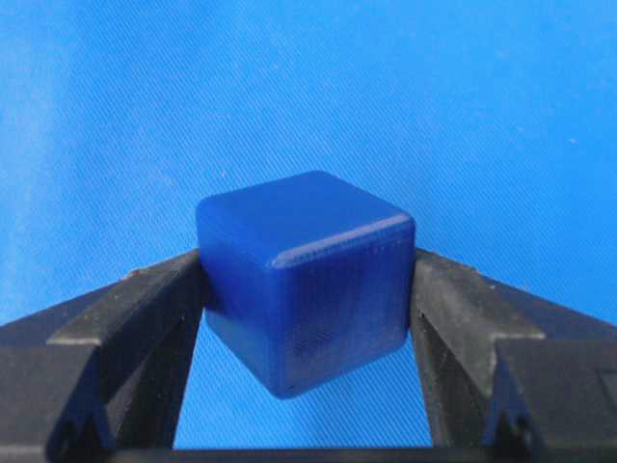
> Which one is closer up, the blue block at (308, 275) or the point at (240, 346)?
the blue block at (308, 275)
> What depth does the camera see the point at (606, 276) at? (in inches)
8.9in
